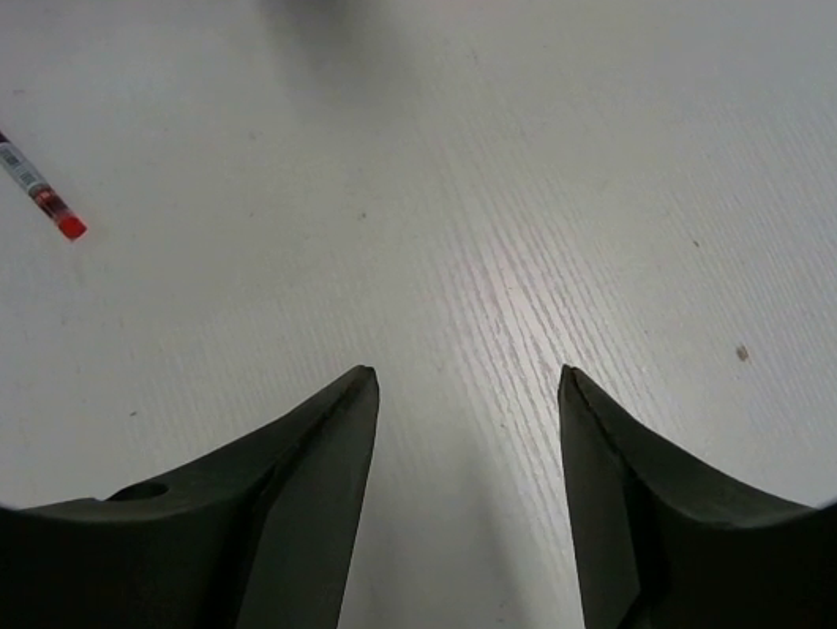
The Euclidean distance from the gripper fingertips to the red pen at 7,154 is 279 mm.
